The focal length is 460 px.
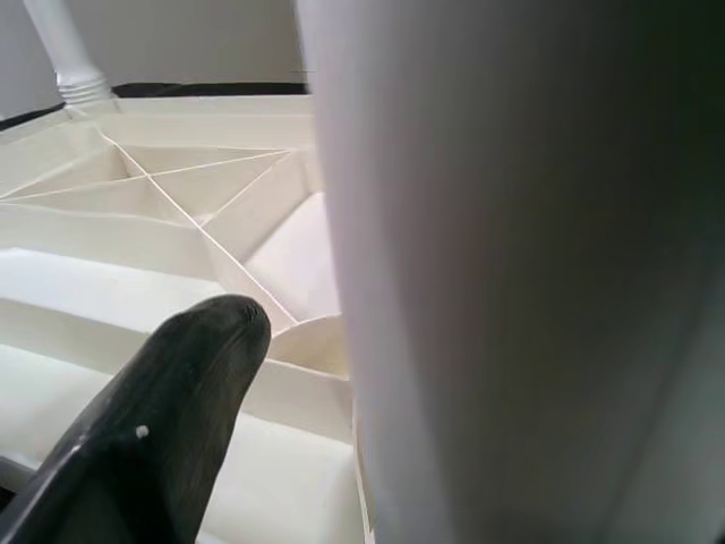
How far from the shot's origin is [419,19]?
0.05 metres

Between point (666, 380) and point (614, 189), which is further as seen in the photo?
point (666, 380)

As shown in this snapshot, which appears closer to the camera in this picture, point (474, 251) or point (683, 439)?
point (474, 251)

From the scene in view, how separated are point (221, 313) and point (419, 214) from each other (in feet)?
0.12

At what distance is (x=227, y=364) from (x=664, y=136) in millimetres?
63

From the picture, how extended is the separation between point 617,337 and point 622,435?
1.00 inches

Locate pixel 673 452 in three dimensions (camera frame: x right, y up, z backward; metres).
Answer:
(0.058, -0.035, -0.085)

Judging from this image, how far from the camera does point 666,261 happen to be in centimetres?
6.7

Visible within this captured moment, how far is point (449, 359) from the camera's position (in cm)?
6.8

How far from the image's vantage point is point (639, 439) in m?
0.10

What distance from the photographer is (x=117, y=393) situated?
0.214 feet

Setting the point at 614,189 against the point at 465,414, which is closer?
the point at 614,189

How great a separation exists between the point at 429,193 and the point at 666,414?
0.08 m

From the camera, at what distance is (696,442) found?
8.7 cm

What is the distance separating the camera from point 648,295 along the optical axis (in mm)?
86

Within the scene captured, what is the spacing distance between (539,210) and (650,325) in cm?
5.6

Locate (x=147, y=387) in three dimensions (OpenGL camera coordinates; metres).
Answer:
(-0.031, -0.018, -0.067)

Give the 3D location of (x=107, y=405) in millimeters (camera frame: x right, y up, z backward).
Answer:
(-36, -19, -64)

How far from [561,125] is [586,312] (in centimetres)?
2.9

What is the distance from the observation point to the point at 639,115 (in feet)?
0.14

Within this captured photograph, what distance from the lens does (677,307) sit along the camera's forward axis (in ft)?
0.24
